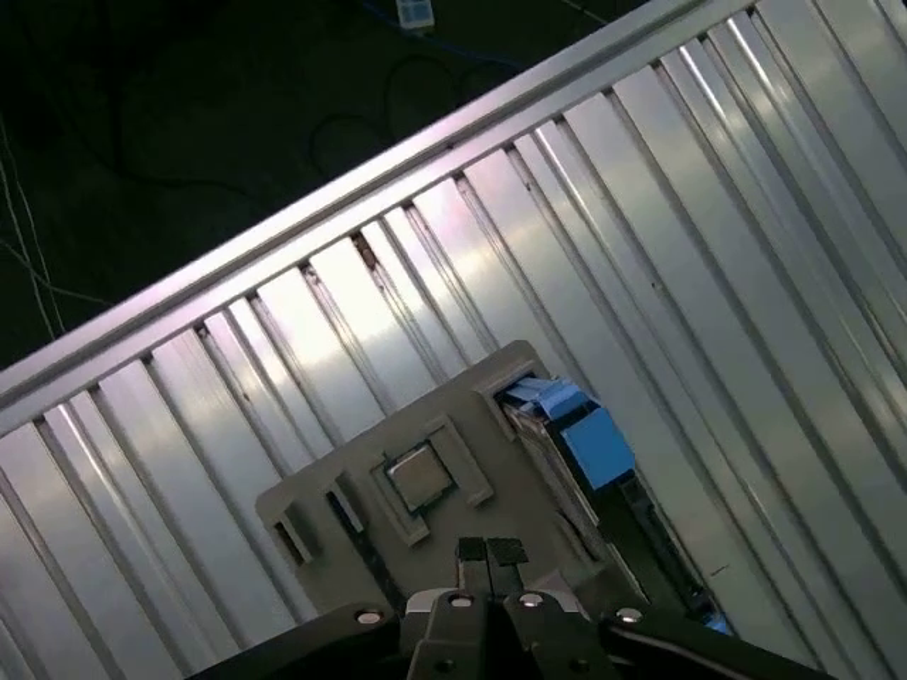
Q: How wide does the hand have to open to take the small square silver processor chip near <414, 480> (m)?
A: 0.032 metres.
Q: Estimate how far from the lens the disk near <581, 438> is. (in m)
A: 0.215 metres.
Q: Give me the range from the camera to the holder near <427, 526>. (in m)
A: 0.355 metres.
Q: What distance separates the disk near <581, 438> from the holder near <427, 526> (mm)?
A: 173 millimetres.
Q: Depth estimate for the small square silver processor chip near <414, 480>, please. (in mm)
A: 352 millimetres.
